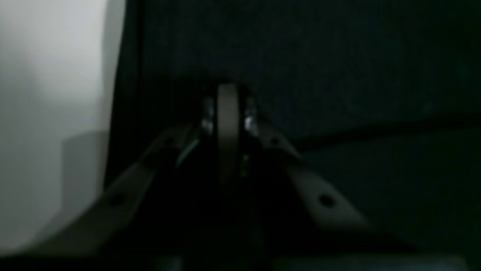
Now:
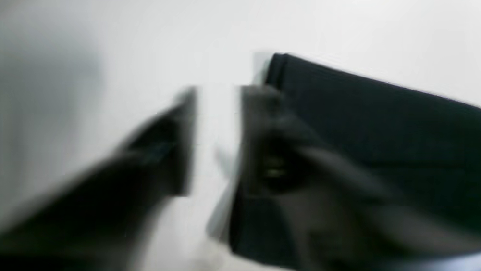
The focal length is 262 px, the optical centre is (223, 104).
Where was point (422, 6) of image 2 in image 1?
out of view
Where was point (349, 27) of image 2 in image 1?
out of view
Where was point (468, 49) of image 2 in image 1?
out of view
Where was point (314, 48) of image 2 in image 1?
out of view
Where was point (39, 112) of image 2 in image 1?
out of view
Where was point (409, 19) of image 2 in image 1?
out of view
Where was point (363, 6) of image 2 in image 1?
out of view
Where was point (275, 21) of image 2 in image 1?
out of view
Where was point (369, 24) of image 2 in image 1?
out of view
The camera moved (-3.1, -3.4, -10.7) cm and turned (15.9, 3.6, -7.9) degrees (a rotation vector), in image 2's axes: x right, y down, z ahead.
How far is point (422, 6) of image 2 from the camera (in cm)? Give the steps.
In image 1: out of view, so can't triangulate
Estimated depth: about 24.8 cm
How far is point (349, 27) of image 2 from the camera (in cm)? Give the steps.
In image 1: out of view, so can't triangulate
Estimated depth: about 24.4 cm
